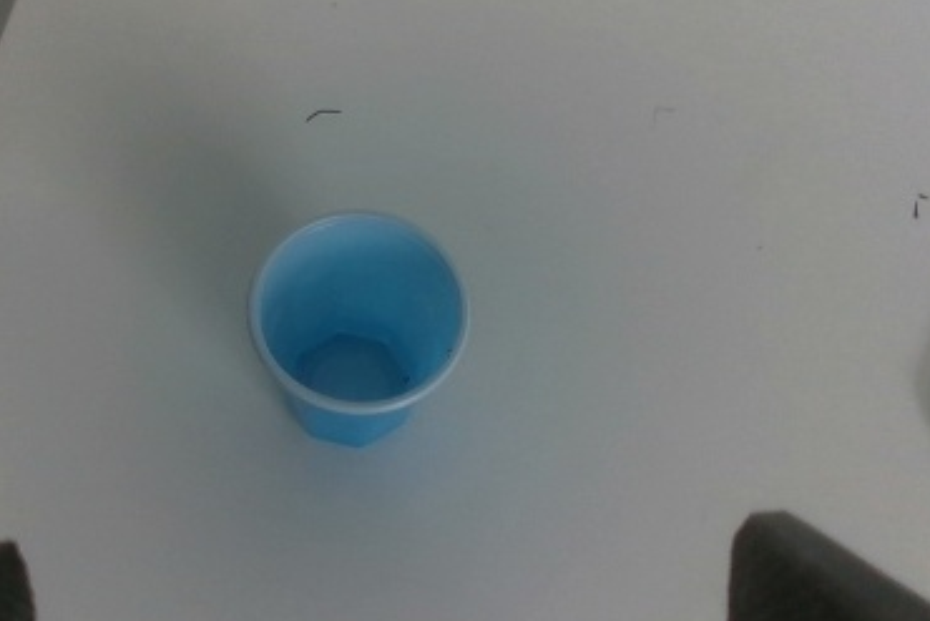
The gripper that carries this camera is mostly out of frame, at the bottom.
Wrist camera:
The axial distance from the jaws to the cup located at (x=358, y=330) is 31.0 centimetres.
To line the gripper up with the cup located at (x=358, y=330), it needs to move 0.3 centimetres left.
